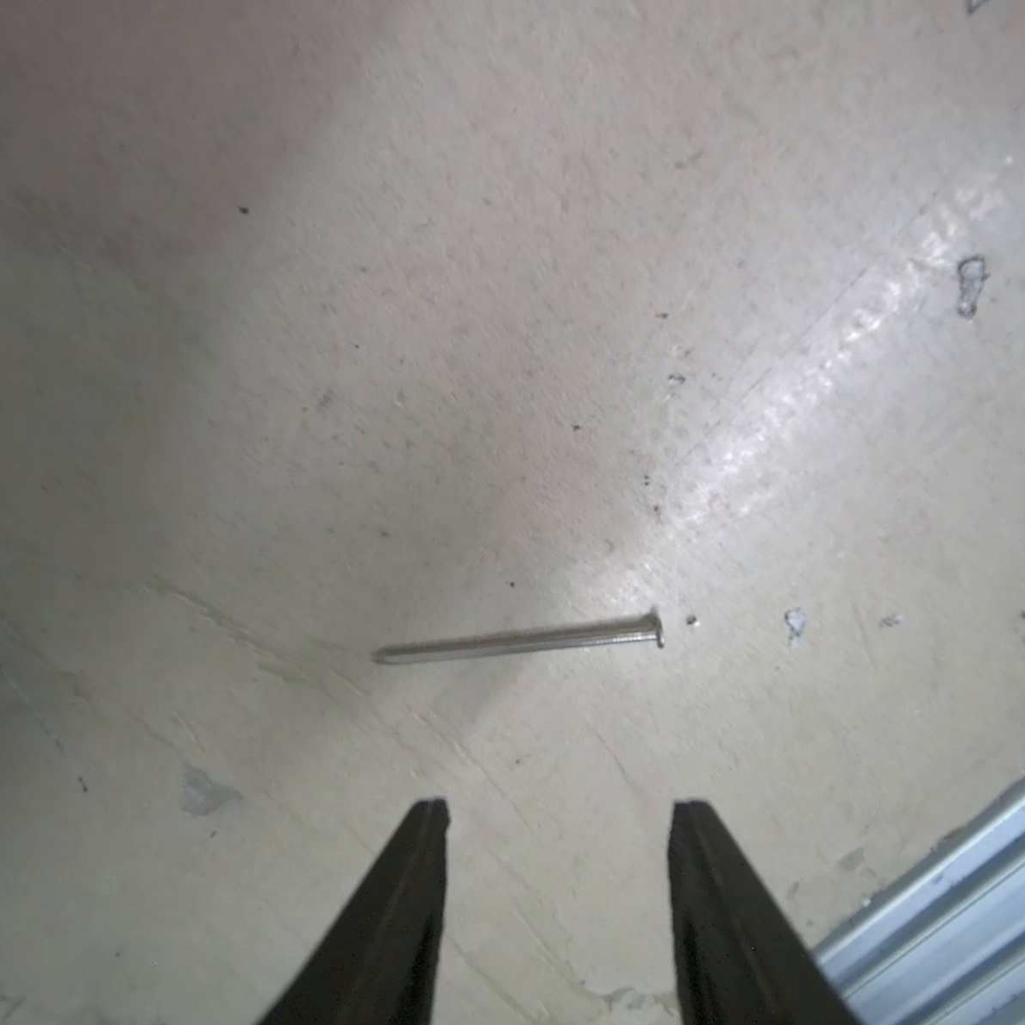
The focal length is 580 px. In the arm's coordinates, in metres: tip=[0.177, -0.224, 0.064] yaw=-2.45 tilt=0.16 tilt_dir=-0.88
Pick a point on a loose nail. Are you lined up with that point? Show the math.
Loose nail: at (517, 640)
Spot straight below the gripper: (570, 650)
Gap right in the picture ≈ -0.014 m
Gap up in the picture ≈ 0.002 m
Picture right, in the arm's axes = (cos(yaw), sin(yaw)) = (cos(-2.45), sin(-2.45)) = (-0.770, -0.638)
Picture up, in the arm's axes = (-sin(yaw), cos(yaw)) = (0.638, -0.770)
Move = gap right × picture right + gap up × picture up = -0.014 × (-0.770, -0.638) + 0.002 × (0.638, -0.770) = (0.012, 0.007) m
New position = tip + move = (0.177, -0.224) + (0.012, 0.007) = (0.189, -0.217) m
Distance to move = √(0.012² + 0.007²) = 0.014 m
Lined up (within 0.02 m)? 0.014 < 0.02, so yes
